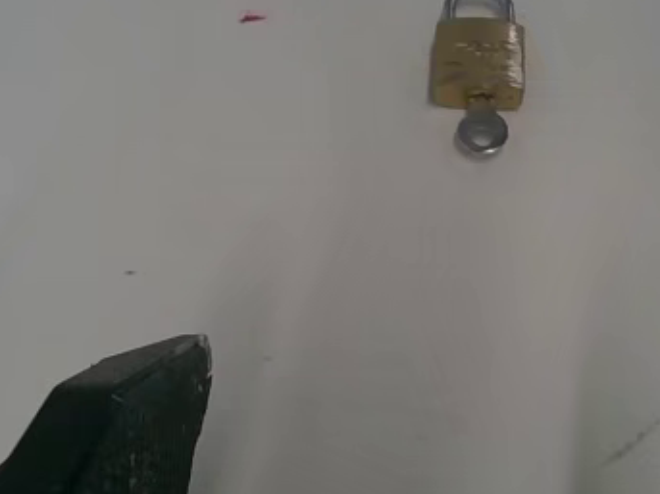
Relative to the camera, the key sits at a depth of 18cm.
